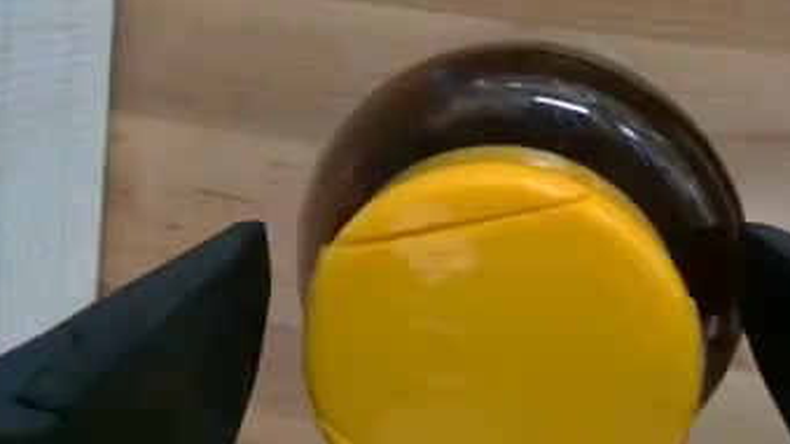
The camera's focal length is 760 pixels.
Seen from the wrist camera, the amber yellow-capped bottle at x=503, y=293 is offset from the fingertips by 0.003 m to the left.
